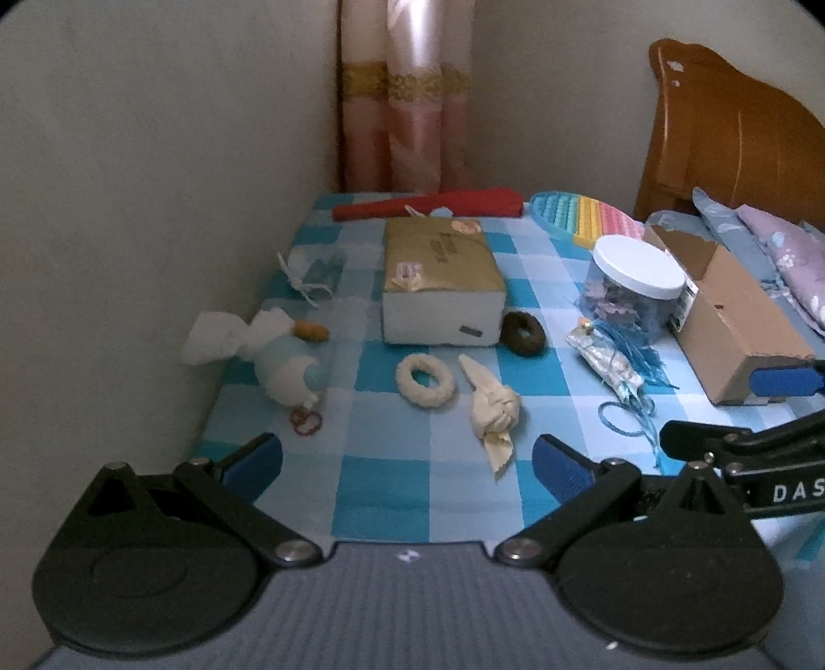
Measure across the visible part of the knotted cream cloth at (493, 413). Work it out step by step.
Actual span ≈ 3.2 cm
Edge pixels: (470, 418), (519, 408)
Span in pixels = √((519 − 470)² + (418 − 408)²) = 50 px
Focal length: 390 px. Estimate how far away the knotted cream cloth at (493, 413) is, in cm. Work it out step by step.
Distance from the camera = focal length × actual span ÷ span in pixels = 390 × 3.2 ÷ 50 = 25.0 cm
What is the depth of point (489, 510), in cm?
20.5
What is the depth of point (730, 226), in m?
0.776
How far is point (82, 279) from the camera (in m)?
0.122
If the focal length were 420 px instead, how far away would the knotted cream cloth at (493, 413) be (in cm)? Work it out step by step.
Distance from the camera = focal length × actual span ÷ span in pixels = 420 × 3.2 ÷ 50 = 26.9 cm
